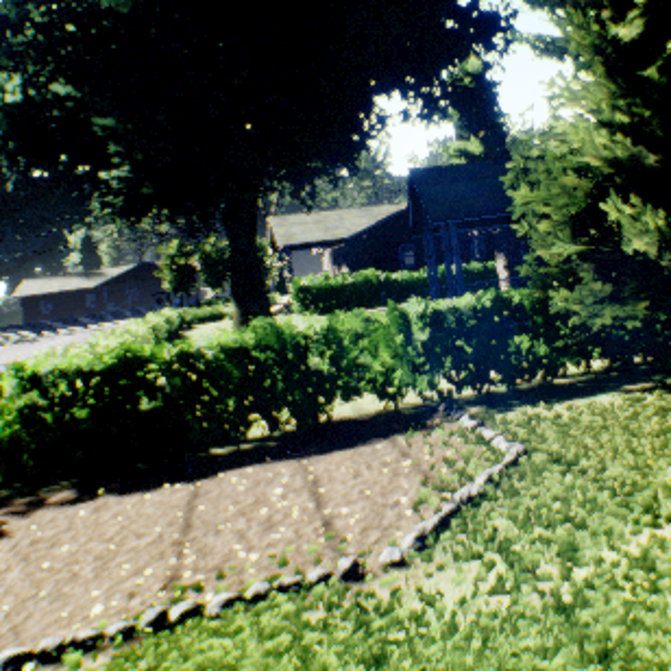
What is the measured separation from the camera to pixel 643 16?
882cm

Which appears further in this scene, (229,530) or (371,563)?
(229,530)

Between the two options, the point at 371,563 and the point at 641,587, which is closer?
the point at 641,587

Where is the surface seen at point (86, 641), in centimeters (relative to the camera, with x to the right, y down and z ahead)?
(-177, 222, 594)

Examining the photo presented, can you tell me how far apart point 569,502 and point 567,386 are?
5599mm

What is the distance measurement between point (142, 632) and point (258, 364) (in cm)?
576

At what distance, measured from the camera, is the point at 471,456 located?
866 cm

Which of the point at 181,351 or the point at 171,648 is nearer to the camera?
the point at 171,648

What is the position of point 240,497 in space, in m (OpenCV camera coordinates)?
(-1.04, 1.90, 9.05)

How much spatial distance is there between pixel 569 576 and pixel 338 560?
1961mm

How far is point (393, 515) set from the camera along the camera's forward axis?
24.4 ft

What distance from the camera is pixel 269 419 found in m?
11.7

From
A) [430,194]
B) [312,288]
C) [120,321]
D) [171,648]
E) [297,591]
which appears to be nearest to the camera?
[171,648]

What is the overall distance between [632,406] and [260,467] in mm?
5343

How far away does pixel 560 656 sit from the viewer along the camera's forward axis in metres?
4.35

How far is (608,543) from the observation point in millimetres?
5651

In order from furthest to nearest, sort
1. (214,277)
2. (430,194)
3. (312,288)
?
(214,277) > (312,288) > (430,194)

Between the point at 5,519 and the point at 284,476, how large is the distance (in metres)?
3.49

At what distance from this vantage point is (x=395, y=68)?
104 feet

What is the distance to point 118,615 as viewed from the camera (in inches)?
254

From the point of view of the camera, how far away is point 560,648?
14.8 feet

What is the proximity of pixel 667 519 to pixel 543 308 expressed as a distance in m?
6.49

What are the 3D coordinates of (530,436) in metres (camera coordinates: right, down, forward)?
(2.57, 1.30, 8.98)
